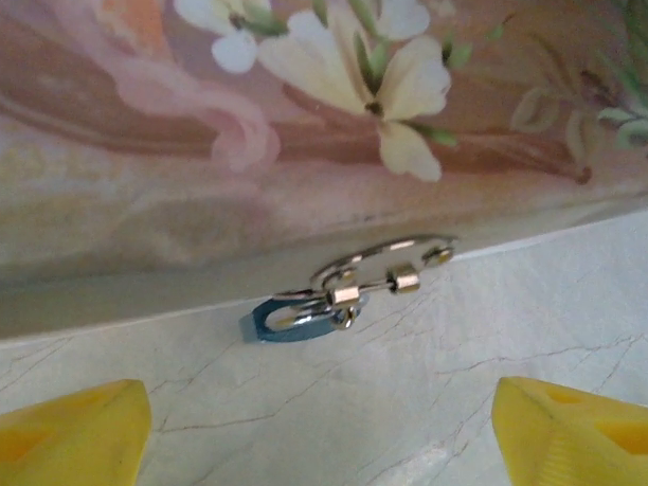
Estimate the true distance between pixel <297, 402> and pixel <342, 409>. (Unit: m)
0.015 meters
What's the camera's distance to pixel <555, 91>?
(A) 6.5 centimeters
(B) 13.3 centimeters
A
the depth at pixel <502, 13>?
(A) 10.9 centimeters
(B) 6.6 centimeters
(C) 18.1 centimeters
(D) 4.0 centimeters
B
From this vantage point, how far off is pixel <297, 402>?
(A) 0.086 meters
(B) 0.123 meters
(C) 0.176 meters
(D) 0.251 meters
B
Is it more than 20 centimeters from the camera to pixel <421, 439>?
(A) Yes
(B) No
B
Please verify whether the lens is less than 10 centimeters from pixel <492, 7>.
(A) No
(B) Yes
B
